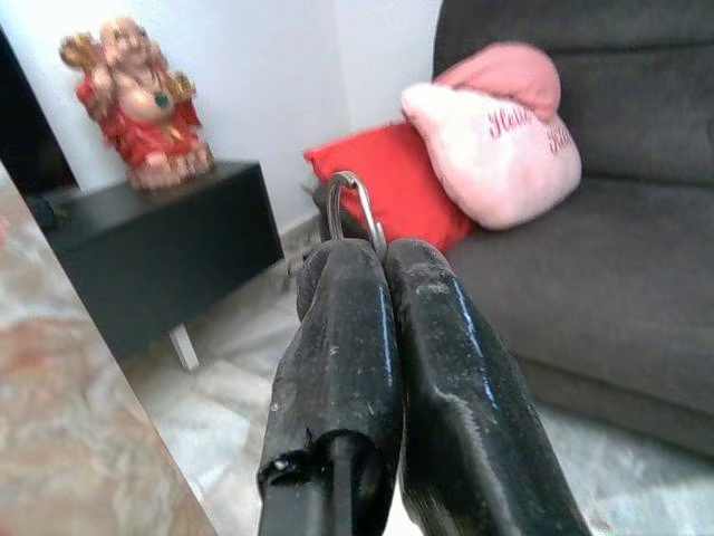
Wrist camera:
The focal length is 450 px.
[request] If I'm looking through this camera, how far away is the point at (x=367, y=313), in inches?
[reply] 2.5
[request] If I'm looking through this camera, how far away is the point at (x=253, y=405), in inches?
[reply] 46.6
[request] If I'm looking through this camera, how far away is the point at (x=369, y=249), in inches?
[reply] 3.4
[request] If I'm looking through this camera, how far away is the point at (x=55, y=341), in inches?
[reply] 17.4
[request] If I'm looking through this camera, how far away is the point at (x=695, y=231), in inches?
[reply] 33.0
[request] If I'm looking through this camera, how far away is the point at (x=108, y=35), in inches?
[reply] 46.8
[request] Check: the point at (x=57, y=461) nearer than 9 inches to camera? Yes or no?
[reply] No
